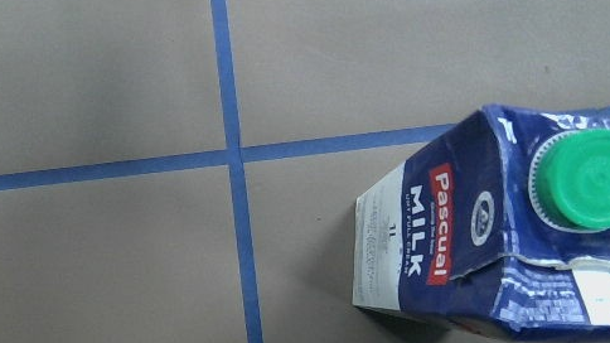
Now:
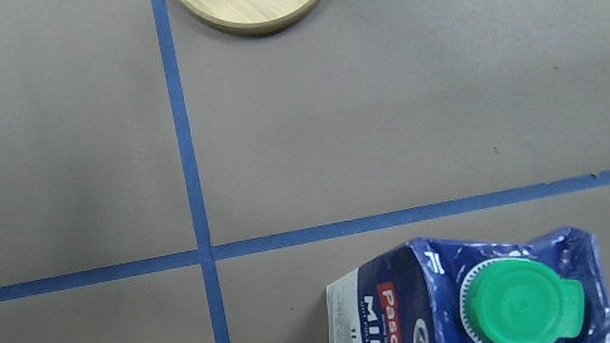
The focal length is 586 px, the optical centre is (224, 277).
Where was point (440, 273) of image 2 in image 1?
[512, 141]
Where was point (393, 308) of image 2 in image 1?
[447, 192]
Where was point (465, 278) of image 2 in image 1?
[538, 149]
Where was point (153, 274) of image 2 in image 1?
[177, 171]
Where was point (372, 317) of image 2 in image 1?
[418, 208]
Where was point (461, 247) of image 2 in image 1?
[537, 117]
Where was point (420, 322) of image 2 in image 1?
[484, 194]
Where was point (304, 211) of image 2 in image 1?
[340, 117]
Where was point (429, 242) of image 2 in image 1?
[503, 109]
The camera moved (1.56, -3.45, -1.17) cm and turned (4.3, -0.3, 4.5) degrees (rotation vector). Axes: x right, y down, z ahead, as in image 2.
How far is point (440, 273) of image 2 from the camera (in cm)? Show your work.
Match in image 1: (512, 141)
Lens distortion: small
Corrected for the turn = (512, 141) rotated by (-4.3, 0.3, -4.5) degrees = (502, 164)
Disparity in y = 164 - 273 = -109 px
Pixels from centre = 164 - 277 = -113 px
Depth = (focal length * move down - pixels from centre * move ahead) / disparity = (586 * (-3.45) - (-113) * (-1.17)) / (-109) = (-2021.7 - 132.21) / (-109) = -2153.91 / (-109) = 19.8 cm
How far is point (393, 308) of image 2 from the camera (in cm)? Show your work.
Match in image 1: (447, 192)
Lens distortion: small
Corrected for the turn = (447, 192) rotated by (-4.3, 0.3, -4.5) degrees = (443, 219)
Disparity in y = 219 - 308 = -89 px
Pixels from centre = 219 - 277 = -58 px
Depth = (focal length * move down - pixels from centre * move ahead) / disparity = (586 * (-3.45) - (-58) * (-1.17)) / (-89) = (-2021.7 - 67.86) / (-89) = -2089.56 / (-89) = 23.5 cm
